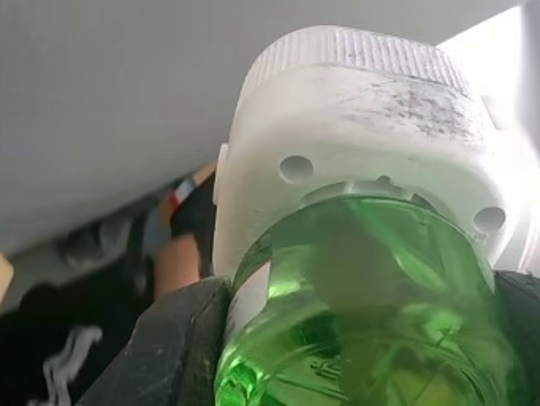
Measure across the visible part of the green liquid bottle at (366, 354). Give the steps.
Actual size: about 3.7 cm
Opposite edges: (224, 354), (515, 354)
Size in pixels = 515 - 224 = 291 px
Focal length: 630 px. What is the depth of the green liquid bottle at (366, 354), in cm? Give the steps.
Depth = focal length * actual size / size in pixels = 630 * 3.7 / 291 = 8.0 cm
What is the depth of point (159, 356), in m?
0.07
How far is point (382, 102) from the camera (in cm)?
10.3
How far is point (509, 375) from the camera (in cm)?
7.8
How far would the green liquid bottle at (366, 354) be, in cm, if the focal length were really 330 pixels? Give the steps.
Depth = focal length * actual size / size in pixels = 330 * 3.7 / 291 = 4.2 cm
